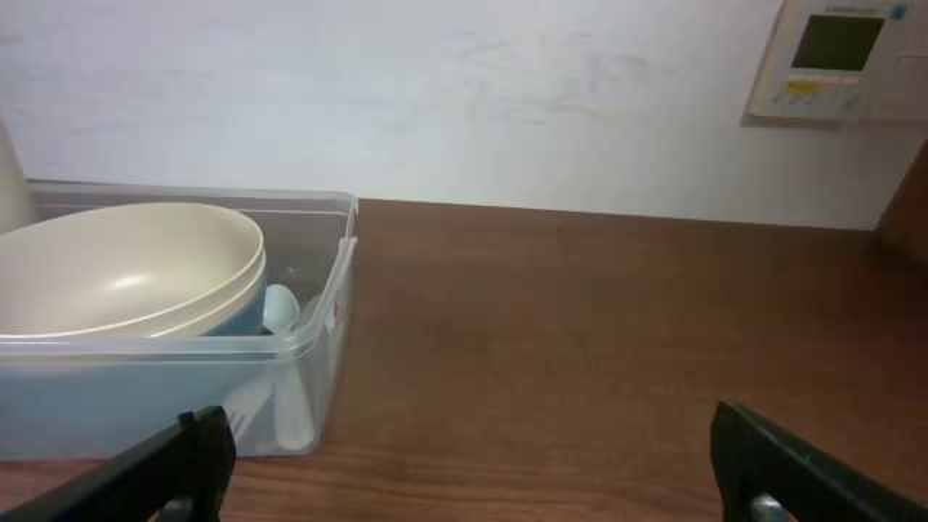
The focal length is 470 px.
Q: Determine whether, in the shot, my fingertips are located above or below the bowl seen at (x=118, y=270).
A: Below
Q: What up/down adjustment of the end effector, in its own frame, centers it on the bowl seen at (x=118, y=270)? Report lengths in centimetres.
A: Down: 8.7 centimetres
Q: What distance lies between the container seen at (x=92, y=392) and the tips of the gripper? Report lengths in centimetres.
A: 23.1 centimetres
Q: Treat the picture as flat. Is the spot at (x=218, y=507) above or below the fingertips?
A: Below
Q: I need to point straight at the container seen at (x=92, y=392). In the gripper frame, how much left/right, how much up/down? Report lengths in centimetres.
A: Left: 18.4 centimetres, then down: 8.5 centimetres
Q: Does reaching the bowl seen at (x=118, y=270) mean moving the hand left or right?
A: Left
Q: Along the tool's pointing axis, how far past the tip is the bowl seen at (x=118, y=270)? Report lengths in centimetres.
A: 25.2 centimetres
